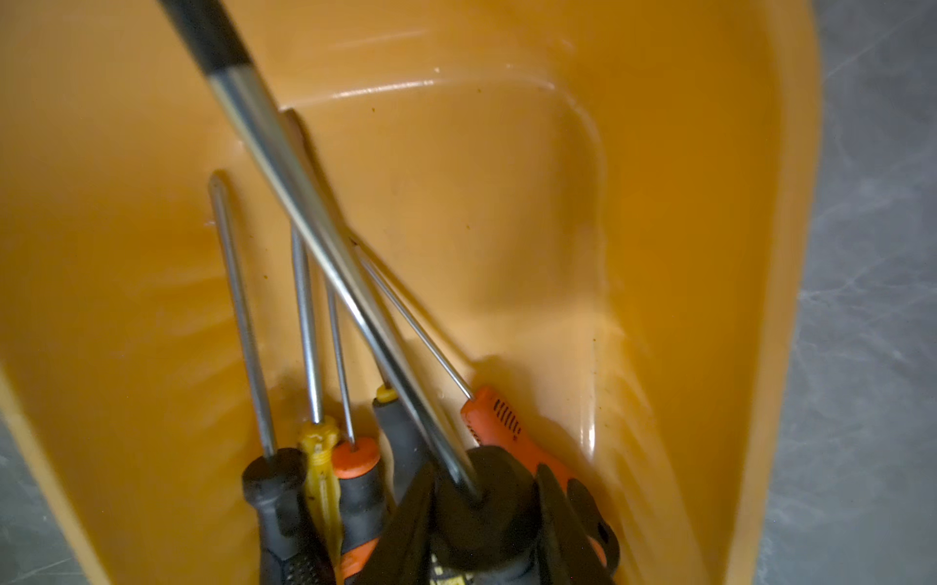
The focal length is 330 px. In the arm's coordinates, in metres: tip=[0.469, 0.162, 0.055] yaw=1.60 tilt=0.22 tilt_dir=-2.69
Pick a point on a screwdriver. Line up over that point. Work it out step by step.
Screwdriver: at (294, 557)
Where the gripper would land: (482, 414)
Offset right in the picture ≈ -0.069 m
Offset up in the picture ≈ -0.047 m
Picture right, in the arm's axes = (cos(yaw), sin(yaw)) = (cos(1.60), sin(1.60)) = (-0.029, 1.000)
Picture up, in the arm's axes = (-sin(yaw), cos(yaw)) = (-1.000, -0.029)
Move = offset right · picture right + offset up · picture up = -0.069 · (-0.029, 1.000) + (-0.047) · (-1.000, -0.029) = (0.049, -0.068) m
New position = tip + move = (0.469, 0.162) + (0.049, -0.068) = (0.518, 0.094) m
Distance to move = √(0.049² + (-0.068)²) = 0.084 m
Lined up before the move (within 0.02 m)? 0.084 ≥ 0.02, so no
